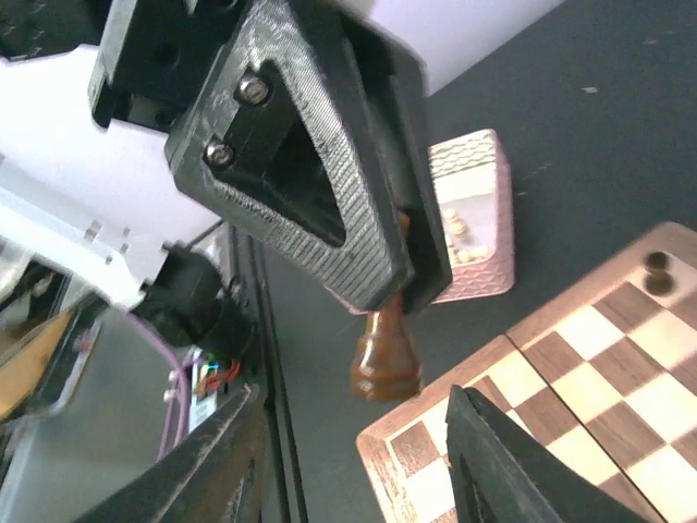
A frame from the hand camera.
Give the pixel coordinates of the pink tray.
(475, 274)
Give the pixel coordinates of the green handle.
Green handle not found.
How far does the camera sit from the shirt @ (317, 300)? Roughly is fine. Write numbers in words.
Shirt not found.
